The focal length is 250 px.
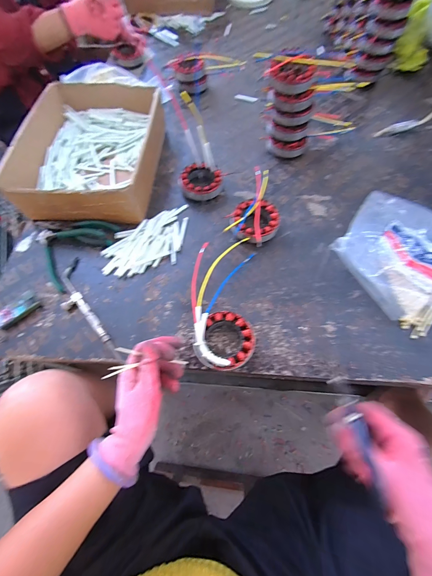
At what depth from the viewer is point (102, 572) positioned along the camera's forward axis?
298 mm

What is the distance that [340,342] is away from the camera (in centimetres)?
39.2

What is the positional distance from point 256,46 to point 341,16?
0.242 meters

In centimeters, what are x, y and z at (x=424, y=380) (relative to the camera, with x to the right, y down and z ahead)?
(30.2, 13.5, 36.3)

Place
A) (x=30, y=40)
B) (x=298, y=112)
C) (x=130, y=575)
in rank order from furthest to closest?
(x=30, y=40), (x=298, y=112), (x=130, y=575)

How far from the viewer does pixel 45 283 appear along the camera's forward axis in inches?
17.45

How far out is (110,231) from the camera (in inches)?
19.28

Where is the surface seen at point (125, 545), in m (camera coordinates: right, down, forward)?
(-0.115, 0.328, 0.316)

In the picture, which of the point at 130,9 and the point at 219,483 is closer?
the point at 219,483

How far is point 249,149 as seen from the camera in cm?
60.4

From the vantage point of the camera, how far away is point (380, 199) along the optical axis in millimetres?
517

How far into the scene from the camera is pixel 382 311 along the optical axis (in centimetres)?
39.9

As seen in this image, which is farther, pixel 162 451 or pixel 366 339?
pixel 162 451

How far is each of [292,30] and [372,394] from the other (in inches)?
45.01

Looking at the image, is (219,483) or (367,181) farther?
(219,483)

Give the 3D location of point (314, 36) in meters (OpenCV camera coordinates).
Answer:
(0.315, -0.805, 0.829)

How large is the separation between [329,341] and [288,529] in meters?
0.296

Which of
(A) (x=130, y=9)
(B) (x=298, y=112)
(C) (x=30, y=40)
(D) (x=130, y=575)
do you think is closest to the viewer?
(D) (x=130, y=575)

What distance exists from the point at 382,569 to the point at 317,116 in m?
0.855

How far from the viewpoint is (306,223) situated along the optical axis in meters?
0.504

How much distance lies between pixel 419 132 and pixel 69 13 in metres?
0.886

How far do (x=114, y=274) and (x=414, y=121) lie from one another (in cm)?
75.2

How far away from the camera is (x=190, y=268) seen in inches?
17.99
